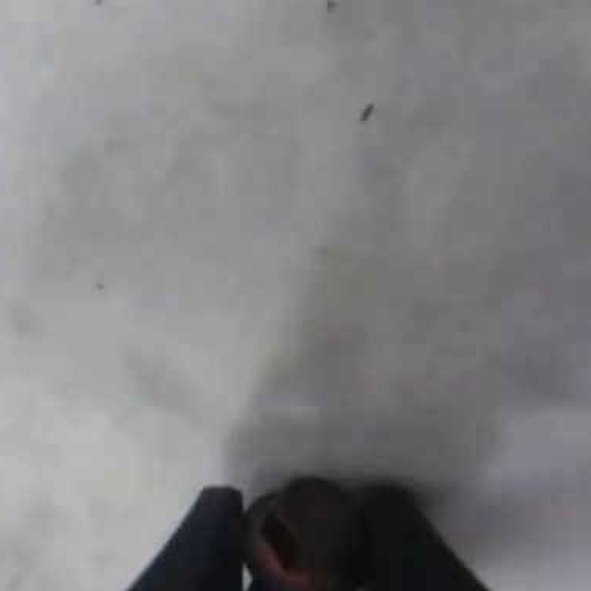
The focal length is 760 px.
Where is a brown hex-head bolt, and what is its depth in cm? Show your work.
Location: (304, 548)
Edge pixels: (245, 543), (363, 543)
Span in pixels = 363 - 245 = 118 px
Real span ≈ 1.7 cm
Depth = focal length · real span / span in pixels = 760 · 1.7 / 118 = 10.9 cm
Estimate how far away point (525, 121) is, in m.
0.090
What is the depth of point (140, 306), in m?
0.115
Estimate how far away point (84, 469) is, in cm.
13.2
